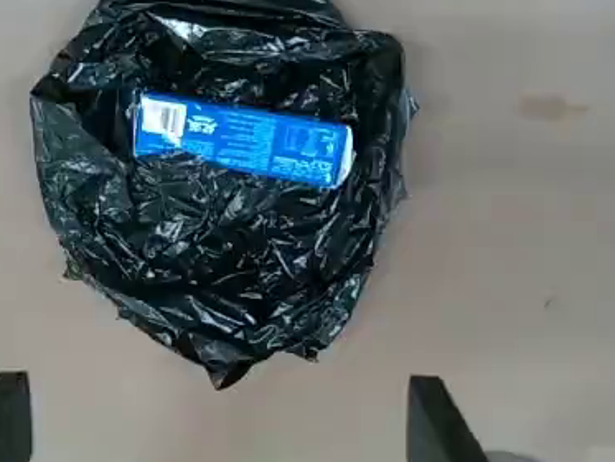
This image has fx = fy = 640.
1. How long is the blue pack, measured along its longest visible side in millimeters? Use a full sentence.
In real life, the blue pack is about 185mm long.
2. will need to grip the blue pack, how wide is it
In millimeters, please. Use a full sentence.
A grasp on the blue pack requires a jaw opening of about 54mm.
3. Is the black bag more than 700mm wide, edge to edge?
no
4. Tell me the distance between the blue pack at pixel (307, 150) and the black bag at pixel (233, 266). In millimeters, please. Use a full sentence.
The blue pack at pixel (307, 150) and the black bag at pixel (233, 266) sit about 155mm from each other.
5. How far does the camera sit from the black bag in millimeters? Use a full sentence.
The distance between the lens and the black bag is 628mm.
